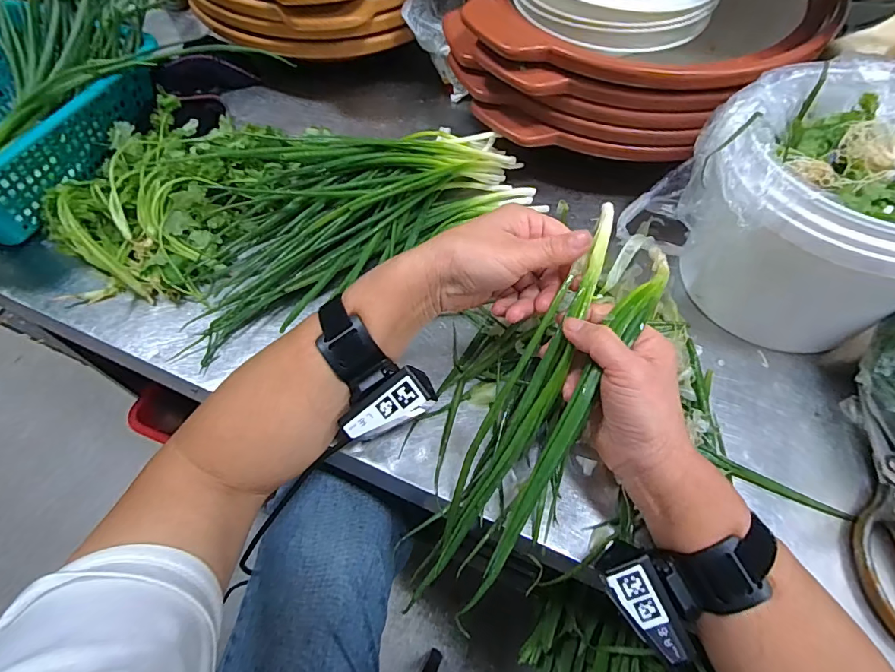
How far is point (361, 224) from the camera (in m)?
0.41
